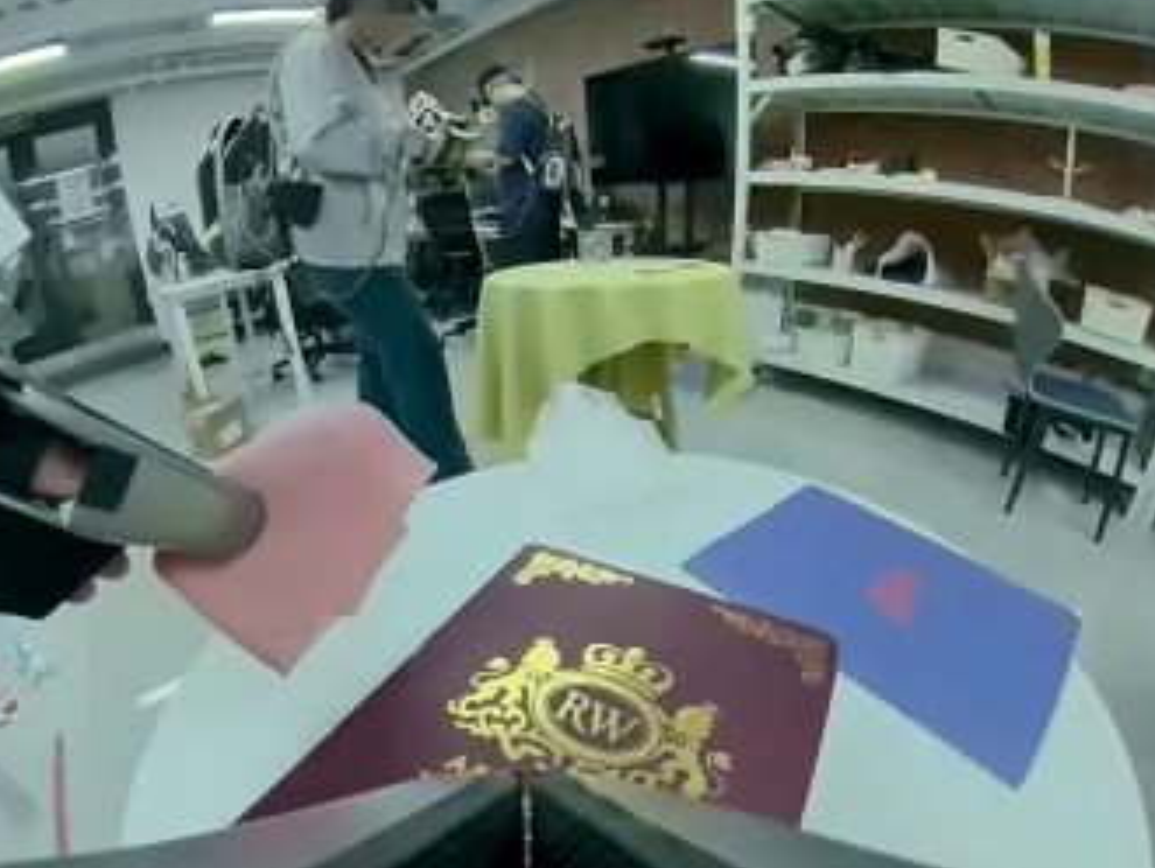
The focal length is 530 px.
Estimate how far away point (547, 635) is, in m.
0.214
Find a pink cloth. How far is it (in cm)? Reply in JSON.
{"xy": [337, 477], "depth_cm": 21.9}
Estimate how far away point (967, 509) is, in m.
1.467
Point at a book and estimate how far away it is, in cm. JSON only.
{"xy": [579, 666], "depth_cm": 19.9}
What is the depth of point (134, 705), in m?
1.096
